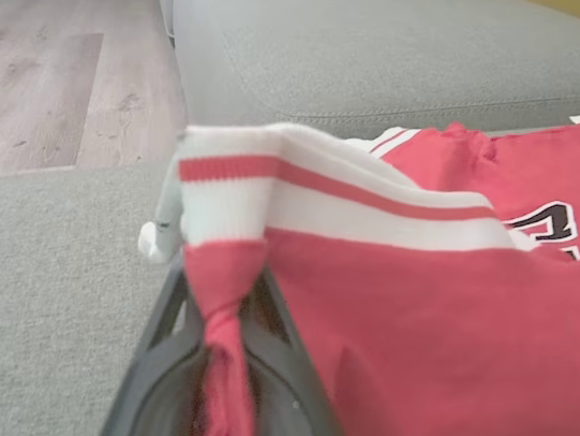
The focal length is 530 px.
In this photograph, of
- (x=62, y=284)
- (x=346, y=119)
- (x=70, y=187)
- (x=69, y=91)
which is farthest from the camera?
(x=69, y=91)

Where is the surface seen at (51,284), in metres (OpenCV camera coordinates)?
(-0.106, 0.029, 0.222)

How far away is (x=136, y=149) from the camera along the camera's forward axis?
3.805ft

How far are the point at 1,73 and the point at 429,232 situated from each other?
1.838m

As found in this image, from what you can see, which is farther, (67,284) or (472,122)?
(472,122)

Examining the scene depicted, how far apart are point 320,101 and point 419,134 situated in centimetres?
21.5

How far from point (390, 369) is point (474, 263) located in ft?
0.110

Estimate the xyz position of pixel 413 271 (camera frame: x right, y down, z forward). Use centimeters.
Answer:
(2.7, 1.2, 12.2)

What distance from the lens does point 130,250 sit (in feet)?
0.802

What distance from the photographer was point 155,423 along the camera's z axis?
0.065m

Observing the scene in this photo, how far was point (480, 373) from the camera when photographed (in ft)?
0.413

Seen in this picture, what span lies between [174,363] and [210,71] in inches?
27.69

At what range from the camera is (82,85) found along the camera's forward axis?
151.9cm

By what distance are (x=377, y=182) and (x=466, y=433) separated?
2.39 inches

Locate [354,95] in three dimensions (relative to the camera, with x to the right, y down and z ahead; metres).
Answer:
(0.062, -0.122, 0.535)

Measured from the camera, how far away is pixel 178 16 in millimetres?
1215

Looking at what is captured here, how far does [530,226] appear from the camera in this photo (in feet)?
0.846

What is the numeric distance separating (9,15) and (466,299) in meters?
2.751

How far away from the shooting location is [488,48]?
0.615 metres

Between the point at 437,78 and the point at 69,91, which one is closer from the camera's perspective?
the point at 437,78

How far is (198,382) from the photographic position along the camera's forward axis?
0.075 meters

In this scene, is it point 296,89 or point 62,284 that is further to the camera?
point 296,89

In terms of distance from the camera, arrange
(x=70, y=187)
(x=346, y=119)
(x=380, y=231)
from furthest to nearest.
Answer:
1. (x=346, y=119)
2. (x=70, y=187)
3. (x=380, y=231)
